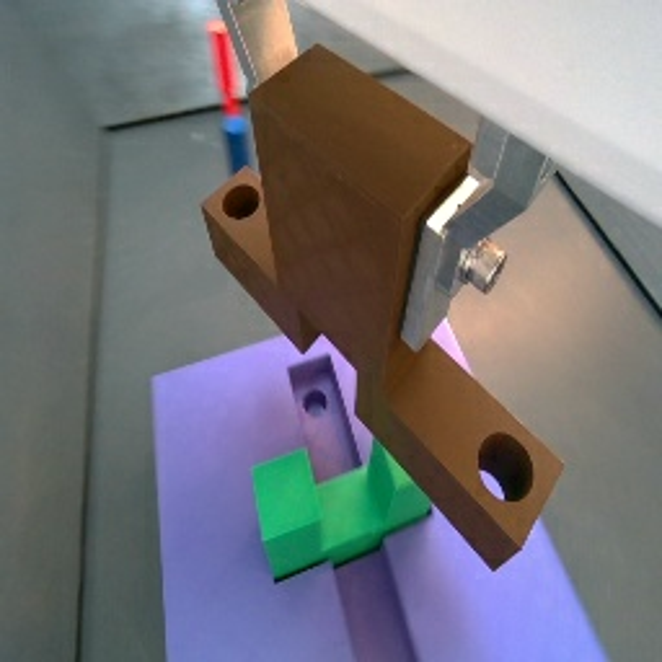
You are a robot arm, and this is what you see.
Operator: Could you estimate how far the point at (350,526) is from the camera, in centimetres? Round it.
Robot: 24 centimetres.
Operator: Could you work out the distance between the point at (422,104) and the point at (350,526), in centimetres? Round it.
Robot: 48 centimetres.
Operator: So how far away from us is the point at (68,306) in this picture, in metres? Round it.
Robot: 0.37 metres.
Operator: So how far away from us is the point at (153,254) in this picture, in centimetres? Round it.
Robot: 43 centimetres.
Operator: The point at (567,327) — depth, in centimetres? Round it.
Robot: 39 centimetres.
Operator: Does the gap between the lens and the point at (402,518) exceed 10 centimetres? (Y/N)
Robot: Y.
